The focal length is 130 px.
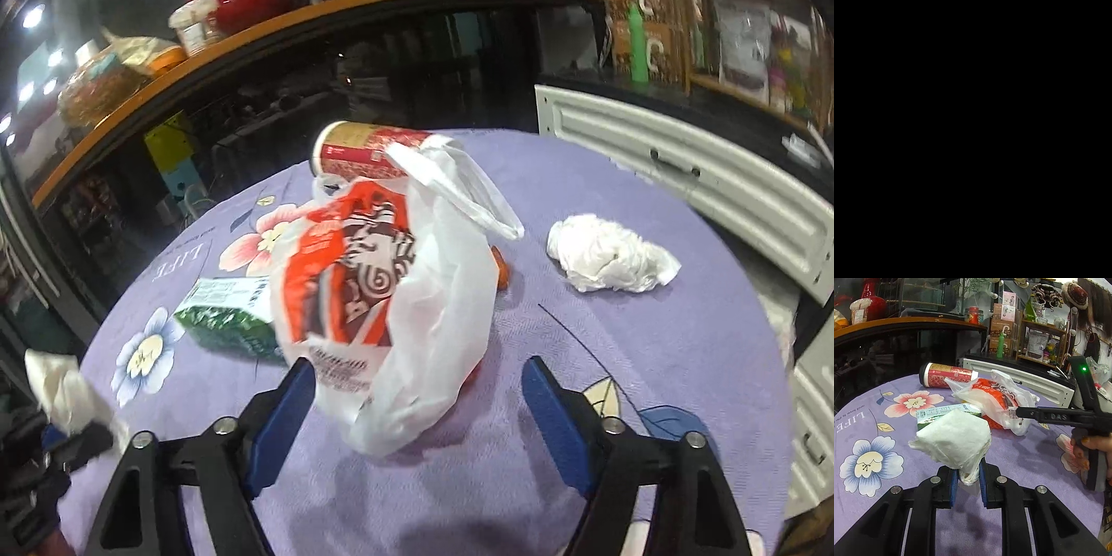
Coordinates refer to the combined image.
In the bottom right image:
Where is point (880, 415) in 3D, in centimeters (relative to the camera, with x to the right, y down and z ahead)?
(-23.6, -0.6, 27.4)

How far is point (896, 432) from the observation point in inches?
9.21

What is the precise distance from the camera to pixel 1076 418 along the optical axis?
0.128m

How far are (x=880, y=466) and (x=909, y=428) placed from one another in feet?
0.336

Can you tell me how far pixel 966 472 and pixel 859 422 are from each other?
32.4 cm

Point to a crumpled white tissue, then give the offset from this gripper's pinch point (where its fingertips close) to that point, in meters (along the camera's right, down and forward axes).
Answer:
(956, 438), offset (-0.006, -0.026, -0.050)

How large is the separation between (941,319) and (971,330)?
63.5cm

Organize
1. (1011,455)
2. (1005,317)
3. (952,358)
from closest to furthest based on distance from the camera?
(1011,455) < (1005,317) < (952,358)

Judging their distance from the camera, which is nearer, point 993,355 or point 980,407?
point 980,407

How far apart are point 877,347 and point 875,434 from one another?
2.030 m

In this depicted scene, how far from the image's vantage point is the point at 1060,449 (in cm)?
22.9

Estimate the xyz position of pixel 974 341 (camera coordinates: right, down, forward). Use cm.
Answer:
(2.4, -77.5, 119.6)

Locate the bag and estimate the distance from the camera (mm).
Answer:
[1000, 404], 232 mm

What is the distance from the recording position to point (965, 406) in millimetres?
247

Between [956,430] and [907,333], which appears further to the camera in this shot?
[907,333]

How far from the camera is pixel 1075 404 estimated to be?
2.086ft

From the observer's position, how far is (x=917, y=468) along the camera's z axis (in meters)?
0.176

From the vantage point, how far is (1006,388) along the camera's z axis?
272 mm

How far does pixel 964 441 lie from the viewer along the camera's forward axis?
82 mm
